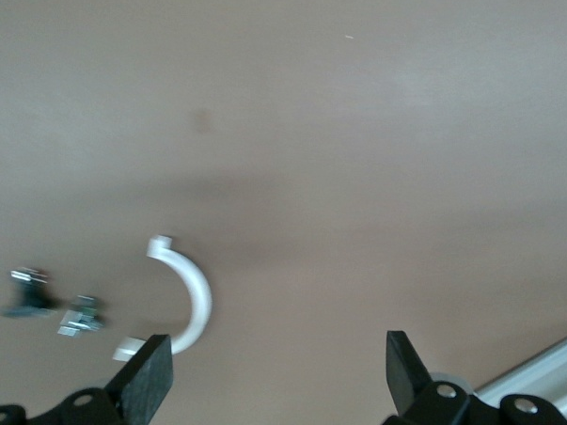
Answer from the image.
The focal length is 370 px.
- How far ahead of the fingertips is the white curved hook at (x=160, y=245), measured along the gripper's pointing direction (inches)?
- About 13.2in along the axis.
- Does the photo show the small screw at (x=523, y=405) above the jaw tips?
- No.
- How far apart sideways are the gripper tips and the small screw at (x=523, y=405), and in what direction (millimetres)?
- Something like 68mm right.
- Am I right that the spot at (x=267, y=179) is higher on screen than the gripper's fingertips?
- Yes.
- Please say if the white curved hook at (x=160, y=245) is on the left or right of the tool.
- I'm going with left.
